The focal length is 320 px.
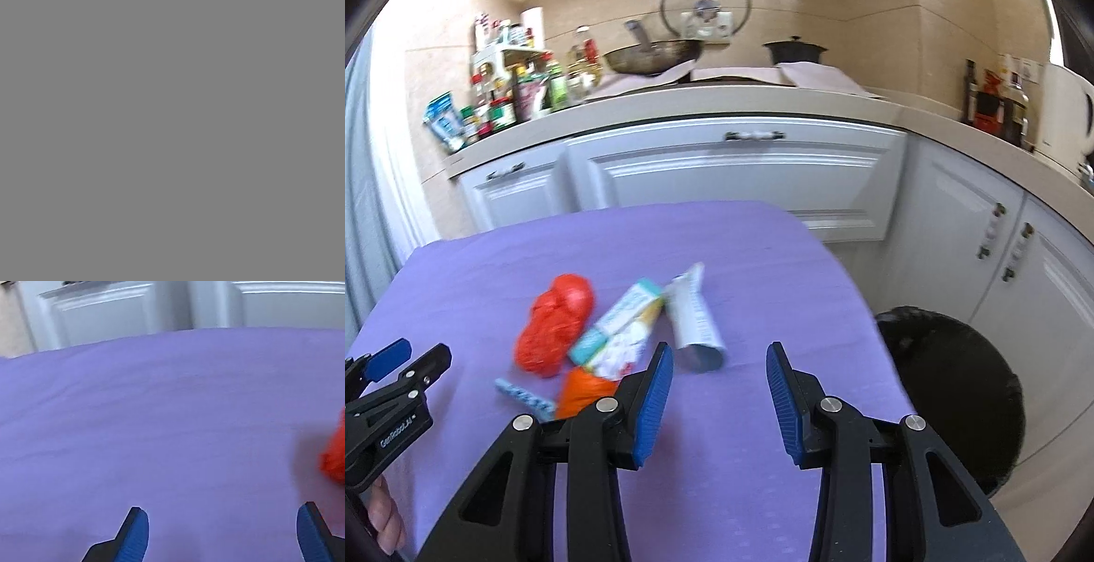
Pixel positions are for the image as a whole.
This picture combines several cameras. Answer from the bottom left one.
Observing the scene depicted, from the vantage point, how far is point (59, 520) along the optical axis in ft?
0.658

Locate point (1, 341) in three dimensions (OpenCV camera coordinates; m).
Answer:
(-0.383, -0.175, 0.607)

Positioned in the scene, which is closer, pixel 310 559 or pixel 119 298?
pixel 310 559

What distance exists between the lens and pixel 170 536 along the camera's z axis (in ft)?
0.581

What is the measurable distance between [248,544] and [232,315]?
0.480 metres

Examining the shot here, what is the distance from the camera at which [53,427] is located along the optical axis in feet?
0.938

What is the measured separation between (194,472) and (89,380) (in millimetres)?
185

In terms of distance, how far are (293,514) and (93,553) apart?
0.424ft

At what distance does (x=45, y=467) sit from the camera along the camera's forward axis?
0.245m

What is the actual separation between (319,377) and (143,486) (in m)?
0.197

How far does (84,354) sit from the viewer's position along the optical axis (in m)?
0.389

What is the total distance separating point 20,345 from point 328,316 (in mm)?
677

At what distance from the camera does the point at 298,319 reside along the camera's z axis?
0.536m

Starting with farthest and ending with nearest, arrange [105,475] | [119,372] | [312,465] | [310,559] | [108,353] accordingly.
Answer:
[108,353], [119,372], [105,475], [312,465], [310,559]

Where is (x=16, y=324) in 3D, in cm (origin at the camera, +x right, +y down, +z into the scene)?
(-37.5, -22.7, 65.4)

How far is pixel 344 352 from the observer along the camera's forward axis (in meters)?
0.310

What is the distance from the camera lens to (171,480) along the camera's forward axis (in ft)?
0.695

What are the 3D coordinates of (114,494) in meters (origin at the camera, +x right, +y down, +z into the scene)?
(-0.042, 0.049, 0.212)

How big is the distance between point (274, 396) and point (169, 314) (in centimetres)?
40.4

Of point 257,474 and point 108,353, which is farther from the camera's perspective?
point 108,353

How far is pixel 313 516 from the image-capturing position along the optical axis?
97 millimetres

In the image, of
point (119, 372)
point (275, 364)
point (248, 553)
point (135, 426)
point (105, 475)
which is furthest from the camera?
point (119, 372)
